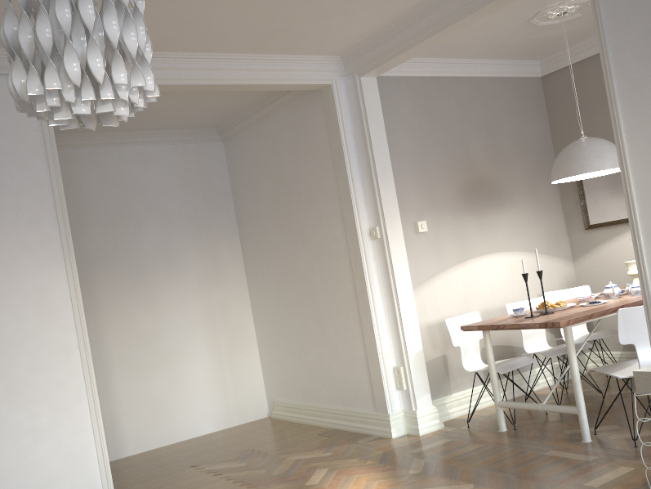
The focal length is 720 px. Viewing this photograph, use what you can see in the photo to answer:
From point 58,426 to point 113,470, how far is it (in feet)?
6.01

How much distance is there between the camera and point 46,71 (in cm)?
169

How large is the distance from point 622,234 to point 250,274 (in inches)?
131

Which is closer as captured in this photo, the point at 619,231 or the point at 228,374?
the point at 619,231

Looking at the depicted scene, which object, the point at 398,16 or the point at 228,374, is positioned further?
the point at 228,374

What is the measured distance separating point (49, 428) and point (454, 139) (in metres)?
3.71

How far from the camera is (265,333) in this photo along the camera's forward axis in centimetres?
677

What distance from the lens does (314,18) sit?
14.5 ft

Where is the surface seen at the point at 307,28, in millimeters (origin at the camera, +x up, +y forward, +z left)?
(1351, 4581, 112)

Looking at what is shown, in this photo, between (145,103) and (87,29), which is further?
(145,103)

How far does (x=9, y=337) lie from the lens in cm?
399

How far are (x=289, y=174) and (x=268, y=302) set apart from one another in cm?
129

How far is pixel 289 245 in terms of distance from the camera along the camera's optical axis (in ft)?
20.3

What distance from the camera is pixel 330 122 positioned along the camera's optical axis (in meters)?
5.41

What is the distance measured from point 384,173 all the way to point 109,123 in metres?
3.52

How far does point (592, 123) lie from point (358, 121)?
2.17 meters

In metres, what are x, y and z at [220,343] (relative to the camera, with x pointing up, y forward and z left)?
(-0.92, 6.74, 0.98)

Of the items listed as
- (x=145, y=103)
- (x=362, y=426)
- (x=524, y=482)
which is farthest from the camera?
(x=362, y=426)

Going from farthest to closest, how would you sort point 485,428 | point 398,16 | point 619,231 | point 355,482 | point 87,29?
1. point 619,231
2. point 485,428
3. point 398,16
4. point 355,482
5. point 87,29

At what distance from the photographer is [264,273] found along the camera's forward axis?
21.8 feet

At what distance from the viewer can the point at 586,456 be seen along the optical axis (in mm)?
3995

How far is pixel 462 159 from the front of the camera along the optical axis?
19.4 ft

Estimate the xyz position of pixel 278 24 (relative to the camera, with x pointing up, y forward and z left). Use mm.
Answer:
(1329, 4425, 281)
